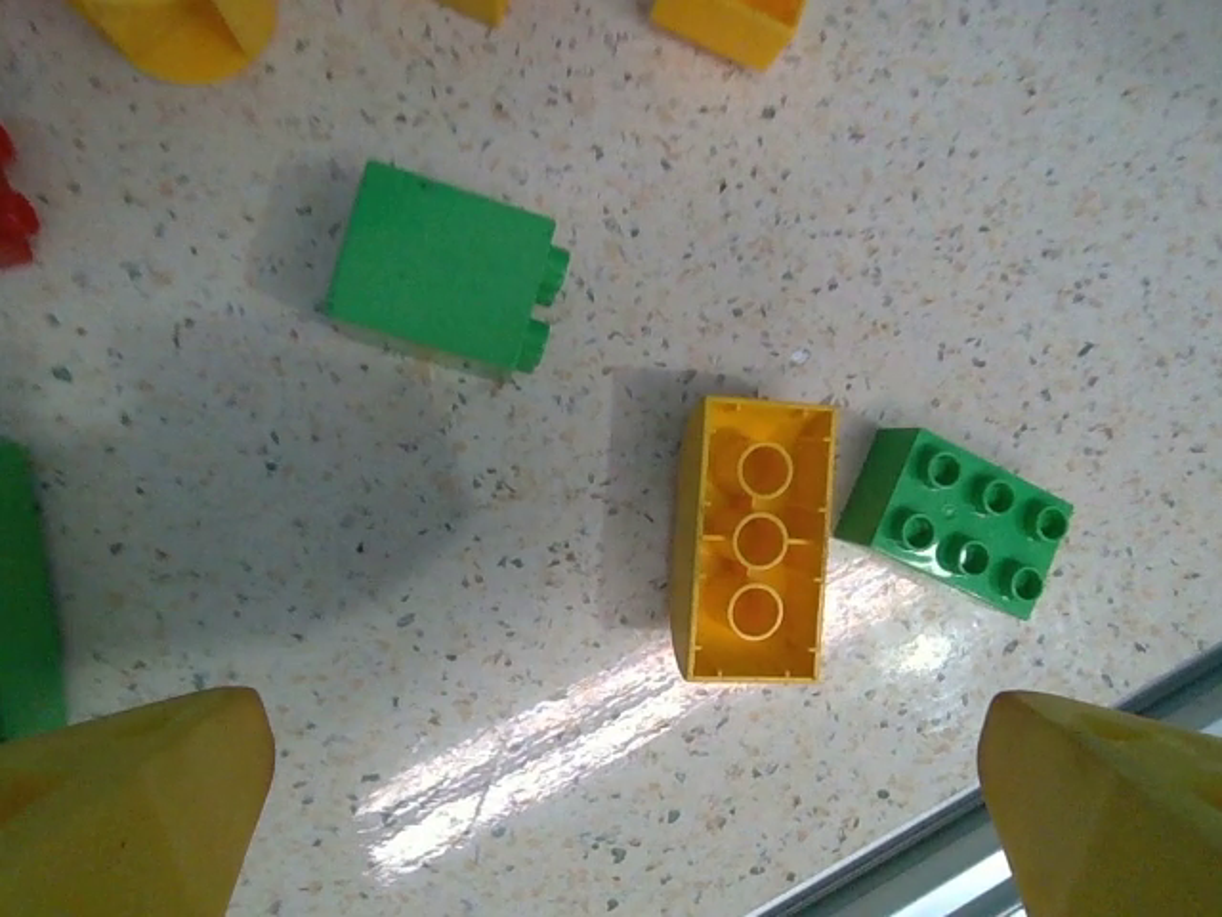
For the upturned yellow brick @ (757, 543), the width is 36 millimeters.
As the crow flies, the green brick @ (957, 520) to the upturned yellow brick @ (757, 543) is 51 millimeters.
Along its longest axis, the upturned yellow brick @ (757, 543) measures 64 millimeters.
The real-world length of the green brick @ (957, 520) comes to approximately 52 millimeters.
